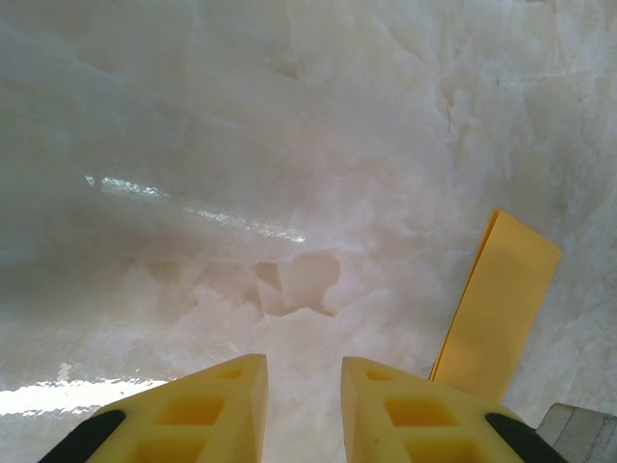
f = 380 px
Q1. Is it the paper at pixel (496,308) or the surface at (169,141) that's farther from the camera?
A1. paper at pixel (496,308)

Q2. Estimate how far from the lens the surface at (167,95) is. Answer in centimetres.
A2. 10.7

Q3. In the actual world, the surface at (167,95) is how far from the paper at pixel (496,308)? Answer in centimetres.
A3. 22.7

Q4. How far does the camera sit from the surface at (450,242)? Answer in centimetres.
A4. 19.7

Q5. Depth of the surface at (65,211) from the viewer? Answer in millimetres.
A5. 99

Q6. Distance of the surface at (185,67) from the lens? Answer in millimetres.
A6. 108

